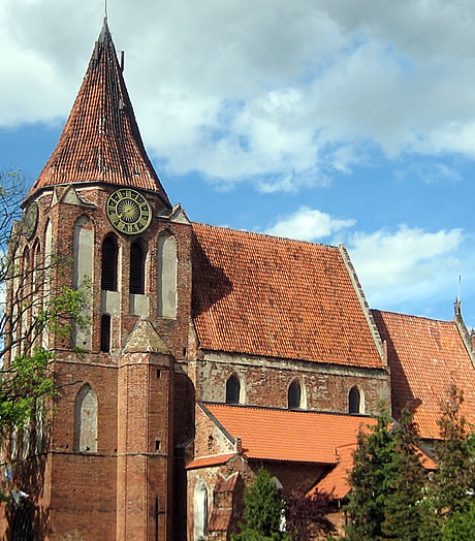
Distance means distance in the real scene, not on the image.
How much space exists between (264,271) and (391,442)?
14.6 m

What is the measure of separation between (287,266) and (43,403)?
14355 mm

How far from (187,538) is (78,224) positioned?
13264 mm

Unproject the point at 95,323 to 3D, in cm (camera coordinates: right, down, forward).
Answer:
(-569, 213, 4174)

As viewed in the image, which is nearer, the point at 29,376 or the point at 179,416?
the point at 29,376

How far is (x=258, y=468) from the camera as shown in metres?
39.3

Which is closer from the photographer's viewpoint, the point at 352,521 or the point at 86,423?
the point at 352,521

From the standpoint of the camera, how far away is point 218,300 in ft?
150

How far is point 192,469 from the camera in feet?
133

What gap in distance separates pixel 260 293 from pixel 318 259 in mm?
5106

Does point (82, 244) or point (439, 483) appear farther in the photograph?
point (82, 244)

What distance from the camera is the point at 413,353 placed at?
5201cm

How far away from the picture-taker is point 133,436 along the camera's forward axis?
40.1m

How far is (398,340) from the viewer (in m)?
52.0

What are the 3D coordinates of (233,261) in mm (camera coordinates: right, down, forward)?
(-166, -402, 47760)

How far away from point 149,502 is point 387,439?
9.56 metres

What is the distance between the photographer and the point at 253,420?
139 feet

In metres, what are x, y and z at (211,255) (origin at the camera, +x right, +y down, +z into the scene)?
(-1.19, -0.68, 47.10)

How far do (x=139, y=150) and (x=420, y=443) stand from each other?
1755 centimetres

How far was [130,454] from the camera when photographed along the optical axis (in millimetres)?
39925

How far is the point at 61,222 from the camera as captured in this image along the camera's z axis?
42.1 meters
